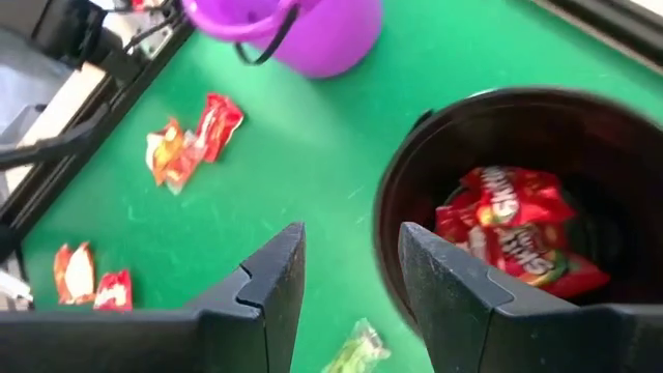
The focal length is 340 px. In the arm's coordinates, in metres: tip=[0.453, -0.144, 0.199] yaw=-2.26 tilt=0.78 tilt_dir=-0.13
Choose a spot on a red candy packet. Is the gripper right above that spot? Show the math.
Red candy packet: pixel (521, 200)
Where the gripper would land: (453, 265)
Offset right in the image ≈ 0.054 m
Offset up in the image ≈ 0.037 m
Image right, in the arm's axes = (cos(yaw), sin(yaw)) = (cos(-2.26), sin(-2.26)) = (-0.636, -0.772)
Image up, in the arm's axes = (-sin(yaw), cos(yaw)) = (0.772, -0.636)
Move = offset right · image right + offset up · image up = 0.054 · (-0.636, -0.772) + 0.037 · (0.772, -0.636) = (-0.006, -0.065) m
Target = tip + move = (0.453, -0.144) + (-0.006, -0.065) = (0.447, -0.209) m
Length of the move = √((-0.006)² + (-0.065)²) = 0.065 m
Lined up (within 0.02 m)? 0.065 ≥ 0.02, so no
